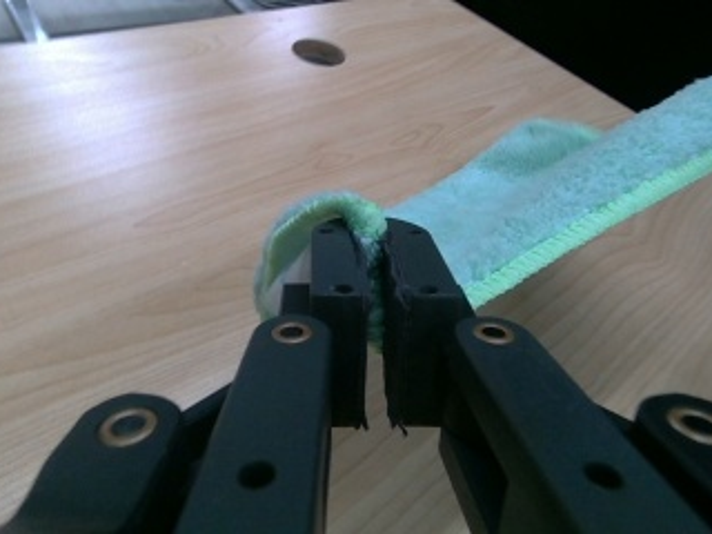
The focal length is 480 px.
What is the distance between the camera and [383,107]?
39.9 centimetres

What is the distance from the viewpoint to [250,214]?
0.943 ft

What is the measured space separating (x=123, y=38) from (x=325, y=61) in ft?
0.557

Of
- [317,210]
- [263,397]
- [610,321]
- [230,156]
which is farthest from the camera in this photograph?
[230,156]

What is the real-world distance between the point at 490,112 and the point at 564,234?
0.336 metres

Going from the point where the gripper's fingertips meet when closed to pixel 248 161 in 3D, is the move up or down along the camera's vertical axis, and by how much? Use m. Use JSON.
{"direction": "up", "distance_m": 0.066}

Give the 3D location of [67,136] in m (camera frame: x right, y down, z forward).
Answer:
(-0.182, -0.082, 0.296)

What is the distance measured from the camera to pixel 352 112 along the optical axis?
384mm

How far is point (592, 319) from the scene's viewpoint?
29.5 cm

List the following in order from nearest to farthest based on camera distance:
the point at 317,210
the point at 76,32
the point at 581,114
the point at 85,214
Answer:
the point at 317,210 < the point at 85,214 < the point at 581,114 < the point at 76,32

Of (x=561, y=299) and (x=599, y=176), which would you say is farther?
(x=561, y=299)

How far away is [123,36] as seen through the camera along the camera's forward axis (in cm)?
38.6

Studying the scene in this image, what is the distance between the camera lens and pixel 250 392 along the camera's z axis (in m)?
0.062

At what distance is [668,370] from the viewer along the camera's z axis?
28.2cm

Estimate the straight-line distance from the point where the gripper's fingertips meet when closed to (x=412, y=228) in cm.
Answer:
1.6

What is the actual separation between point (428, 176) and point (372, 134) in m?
0.057

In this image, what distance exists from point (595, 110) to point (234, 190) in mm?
375

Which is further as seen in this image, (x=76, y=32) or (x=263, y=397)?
(x=76, y=32)

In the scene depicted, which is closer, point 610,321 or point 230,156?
point 610,321

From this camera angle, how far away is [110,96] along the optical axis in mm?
331

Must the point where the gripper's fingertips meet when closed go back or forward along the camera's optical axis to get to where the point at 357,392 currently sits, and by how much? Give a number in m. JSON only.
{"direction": "back", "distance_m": 0.021}

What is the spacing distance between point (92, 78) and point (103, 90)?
0.66 inches

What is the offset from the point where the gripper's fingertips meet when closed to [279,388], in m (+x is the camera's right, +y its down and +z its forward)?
(-0.010, 0.021, -0.044)

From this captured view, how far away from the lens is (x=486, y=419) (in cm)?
6.4

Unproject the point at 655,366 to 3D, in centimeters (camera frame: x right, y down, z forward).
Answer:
(17.1, 5.7, 28.2)

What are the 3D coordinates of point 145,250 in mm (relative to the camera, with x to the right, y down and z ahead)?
(-113, -9, 253)

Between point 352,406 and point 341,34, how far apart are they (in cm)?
46.1
